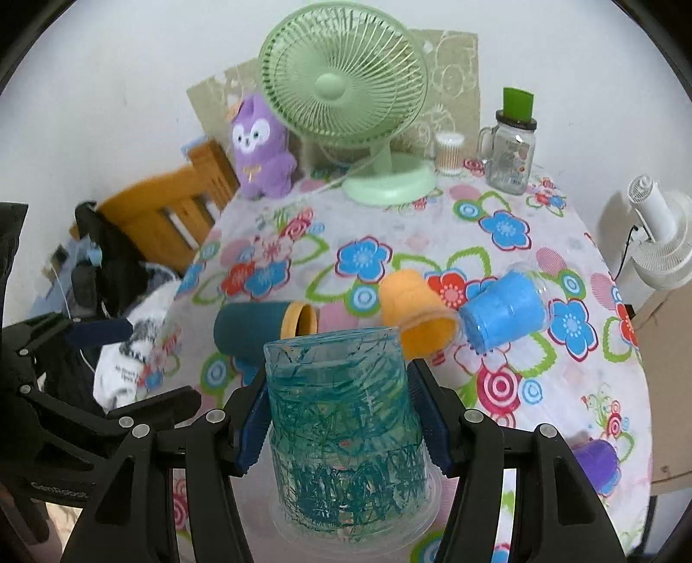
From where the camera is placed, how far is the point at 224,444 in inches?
2.54

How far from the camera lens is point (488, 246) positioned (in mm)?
324

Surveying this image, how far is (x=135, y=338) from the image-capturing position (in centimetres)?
47.1

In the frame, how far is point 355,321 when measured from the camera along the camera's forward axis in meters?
0.301

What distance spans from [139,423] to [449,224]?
1.335 ft

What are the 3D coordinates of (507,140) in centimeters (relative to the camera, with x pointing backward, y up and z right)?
(-31.2, 24.9, 26.2)

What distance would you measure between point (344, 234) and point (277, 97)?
226mm

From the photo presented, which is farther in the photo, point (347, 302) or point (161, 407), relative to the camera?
point (347, 302)

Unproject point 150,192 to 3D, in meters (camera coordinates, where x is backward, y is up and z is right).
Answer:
(-0.571, 0.296, -0.553)

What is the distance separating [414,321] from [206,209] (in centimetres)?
69.6

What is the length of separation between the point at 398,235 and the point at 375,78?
218 mm

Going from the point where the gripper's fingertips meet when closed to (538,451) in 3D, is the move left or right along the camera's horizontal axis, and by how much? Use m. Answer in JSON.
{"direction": "right", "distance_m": 0.055}

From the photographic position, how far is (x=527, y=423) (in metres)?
0.190

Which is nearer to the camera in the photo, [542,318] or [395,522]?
[395,522]

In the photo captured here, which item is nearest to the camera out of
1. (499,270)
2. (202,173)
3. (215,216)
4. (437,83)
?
(499,270)

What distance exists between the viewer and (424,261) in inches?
13.03

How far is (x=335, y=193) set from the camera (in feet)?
1.533

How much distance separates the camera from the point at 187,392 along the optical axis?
111 mm

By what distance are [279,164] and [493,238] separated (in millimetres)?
397

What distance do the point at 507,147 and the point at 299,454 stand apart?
0.473m

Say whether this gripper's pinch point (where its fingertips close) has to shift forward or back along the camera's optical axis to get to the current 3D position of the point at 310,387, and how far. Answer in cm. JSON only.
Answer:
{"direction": "back", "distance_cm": 5.6}

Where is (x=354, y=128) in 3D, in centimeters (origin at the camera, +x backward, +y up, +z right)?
(-28.8, 21.1, 1.4)

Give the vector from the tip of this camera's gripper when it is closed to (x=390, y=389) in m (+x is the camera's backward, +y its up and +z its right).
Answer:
(0.053, 0.008, 0.013)

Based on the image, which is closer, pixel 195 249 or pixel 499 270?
pixel 499 270

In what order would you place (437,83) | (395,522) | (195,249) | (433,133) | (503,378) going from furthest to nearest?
(195,249)
(433,133)
(437,83)
(503,378)
(395,522)

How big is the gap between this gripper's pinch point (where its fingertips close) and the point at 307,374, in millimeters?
58

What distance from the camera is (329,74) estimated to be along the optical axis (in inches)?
8.67
